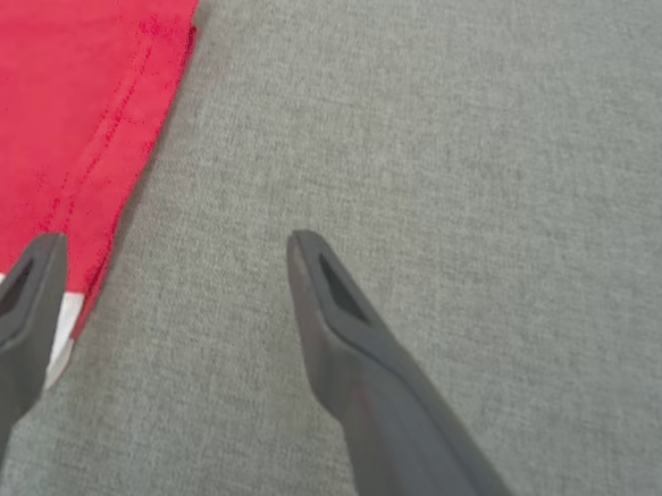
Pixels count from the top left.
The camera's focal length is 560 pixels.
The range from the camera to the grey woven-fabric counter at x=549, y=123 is 198 millimetres.
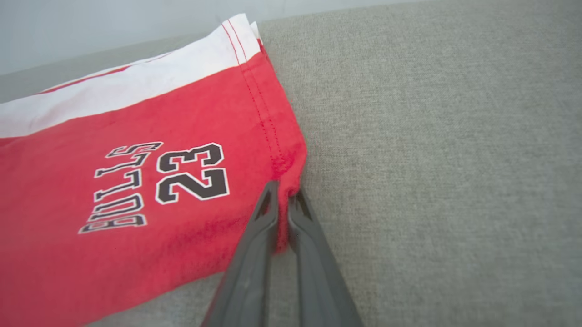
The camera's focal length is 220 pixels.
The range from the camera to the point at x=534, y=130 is 98 millimetres.
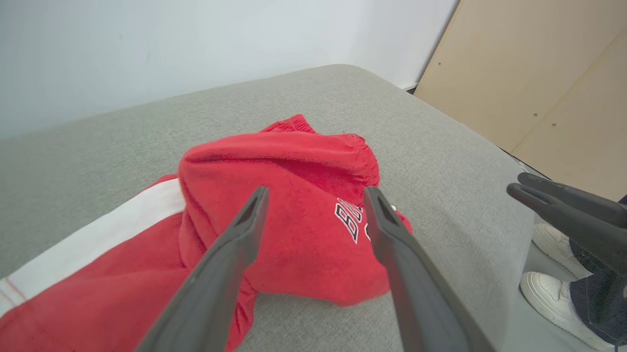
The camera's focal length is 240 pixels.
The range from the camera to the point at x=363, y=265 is 153 millimetres.
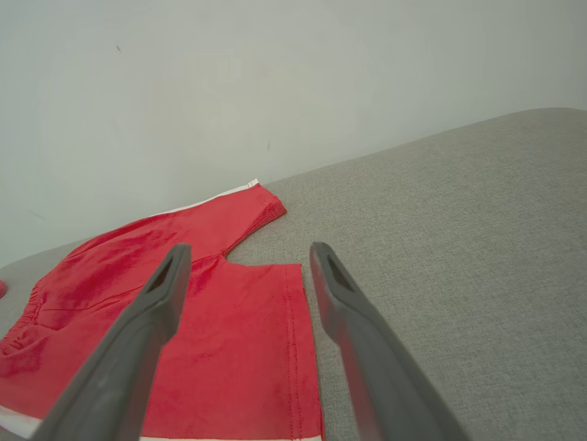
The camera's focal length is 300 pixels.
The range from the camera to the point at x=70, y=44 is 444 millimetres.
